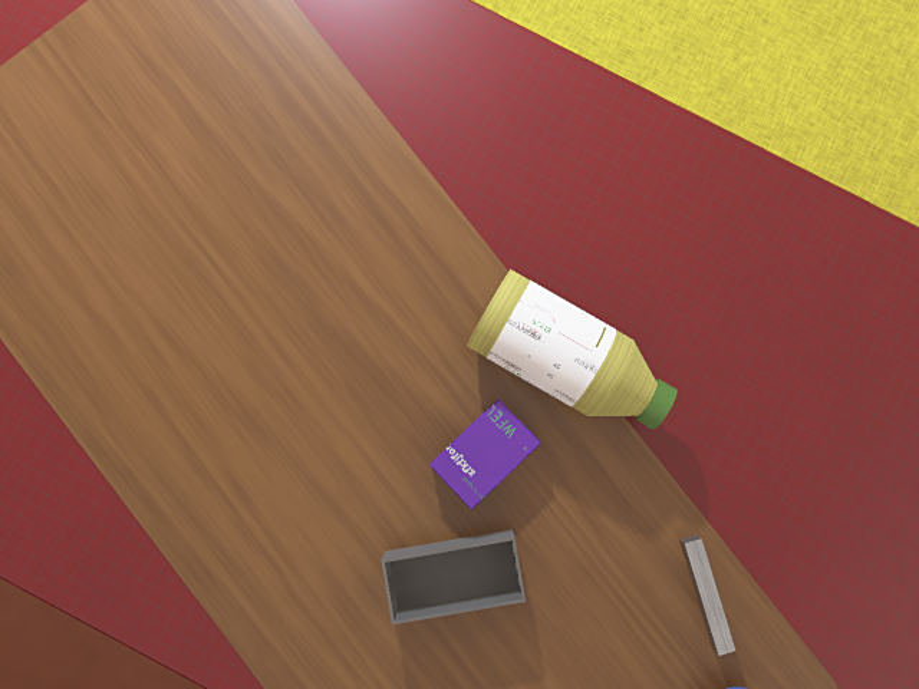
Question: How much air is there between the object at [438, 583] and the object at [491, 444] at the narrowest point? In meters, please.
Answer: 0.020 meters

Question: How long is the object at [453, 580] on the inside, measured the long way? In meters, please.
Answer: 0.082 meters

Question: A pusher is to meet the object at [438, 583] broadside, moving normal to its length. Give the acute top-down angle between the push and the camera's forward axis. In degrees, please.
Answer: 10°

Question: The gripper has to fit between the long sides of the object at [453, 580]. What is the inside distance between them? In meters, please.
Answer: 0.037 meters

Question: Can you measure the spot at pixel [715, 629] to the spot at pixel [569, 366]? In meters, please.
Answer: 0.201 meters

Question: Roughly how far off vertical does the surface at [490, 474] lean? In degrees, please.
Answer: 90°

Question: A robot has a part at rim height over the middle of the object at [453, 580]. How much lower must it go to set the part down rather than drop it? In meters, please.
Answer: 0.028 meters

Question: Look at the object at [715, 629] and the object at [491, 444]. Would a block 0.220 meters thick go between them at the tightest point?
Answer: no

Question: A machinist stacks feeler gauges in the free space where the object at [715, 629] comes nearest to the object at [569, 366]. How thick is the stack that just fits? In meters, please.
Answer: 0.079 meters

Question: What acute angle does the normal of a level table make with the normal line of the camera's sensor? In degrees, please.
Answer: 3°

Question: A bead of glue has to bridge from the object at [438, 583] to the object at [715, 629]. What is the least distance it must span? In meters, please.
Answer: 0.109 meters

